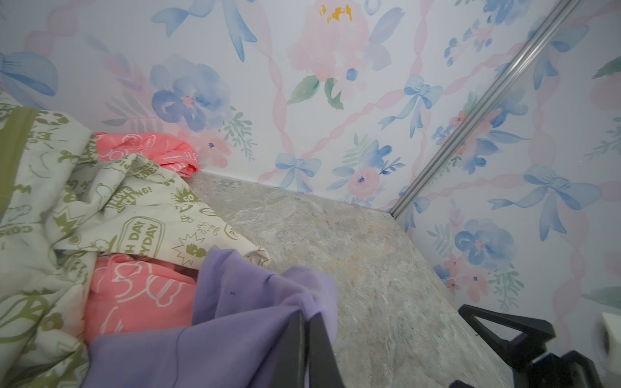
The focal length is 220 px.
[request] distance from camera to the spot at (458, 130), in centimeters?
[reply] 74.8 centimetres
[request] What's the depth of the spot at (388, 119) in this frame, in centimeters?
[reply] 64.6 centimetres
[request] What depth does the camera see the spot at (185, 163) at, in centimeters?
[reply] 41.5 centimetres
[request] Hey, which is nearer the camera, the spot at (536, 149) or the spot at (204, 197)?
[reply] The spot at (204, 197)
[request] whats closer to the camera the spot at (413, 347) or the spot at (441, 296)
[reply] The spot at (413, 347)
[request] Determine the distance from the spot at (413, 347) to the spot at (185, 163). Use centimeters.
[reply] 56.1 centimetres
